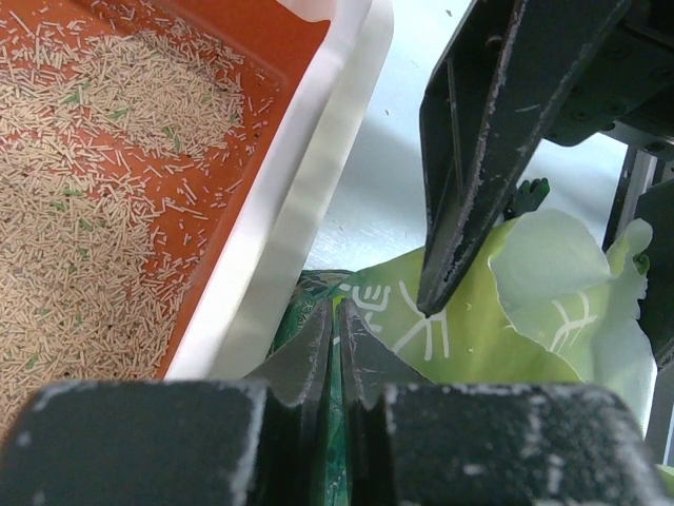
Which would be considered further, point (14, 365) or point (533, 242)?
point (14, 365)

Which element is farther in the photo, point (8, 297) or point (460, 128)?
point (8, 297)

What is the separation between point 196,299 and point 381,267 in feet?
0.52

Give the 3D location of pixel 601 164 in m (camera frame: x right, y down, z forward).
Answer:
(0.308, -0.108, 0.481)

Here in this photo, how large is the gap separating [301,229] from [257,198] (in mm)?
63

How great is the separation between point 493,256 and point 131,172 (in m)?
0.25

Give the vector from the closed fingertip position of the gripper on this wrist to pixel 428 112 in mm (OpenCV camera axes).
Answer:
(34, -71, 2)

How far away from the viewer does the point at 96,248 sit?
0.859 ft

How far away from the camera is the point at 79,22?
278 millimetres

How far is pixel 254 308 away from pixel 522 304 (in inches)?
4.72

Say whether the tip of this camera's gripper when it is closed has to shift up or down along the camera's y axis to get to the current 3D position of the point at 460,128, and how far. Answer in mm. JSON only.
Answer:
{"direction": "up", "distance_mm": 58}

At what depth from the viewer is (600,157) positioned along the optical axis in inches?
19.01

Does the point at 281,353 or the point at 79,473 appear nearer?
the point at 79,473

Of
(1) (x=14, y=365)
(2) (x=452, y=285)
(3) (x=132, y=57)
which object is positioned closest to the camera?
(2) (x=452, y=285)

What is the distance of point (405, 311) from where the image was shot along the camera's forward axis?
161 millimetres

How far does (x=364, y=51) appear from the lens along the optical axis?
0.23m

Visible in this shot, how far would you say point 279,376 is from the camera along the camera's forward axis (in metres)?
0.08

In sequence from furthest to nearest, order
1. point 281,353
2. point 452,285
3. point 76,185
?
1. point 76,185
2. point 452,285
3. point 281,353

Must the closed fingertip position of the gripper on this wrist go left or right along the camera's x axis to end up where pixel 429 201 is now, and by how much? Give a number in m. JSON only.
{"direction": "right", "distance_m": 0.033}

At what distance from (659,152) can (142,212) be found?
28.4 centimetres

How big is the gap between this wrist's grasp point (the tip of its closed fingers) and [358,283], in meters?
0.04

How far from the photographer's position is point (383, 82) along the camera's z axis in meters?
0.38

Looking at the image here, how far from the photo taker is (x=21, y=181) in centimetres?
25.2

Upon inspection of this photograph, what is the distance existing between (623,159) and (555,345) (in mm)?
501

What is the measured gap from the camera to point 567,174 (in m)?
0.45

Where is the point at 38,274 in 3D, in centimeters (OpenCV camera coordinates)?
(-18.3, 1.1, 24.7)

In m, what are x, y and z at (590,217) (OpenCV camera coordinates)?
(0.283, -0.044, 0.462)
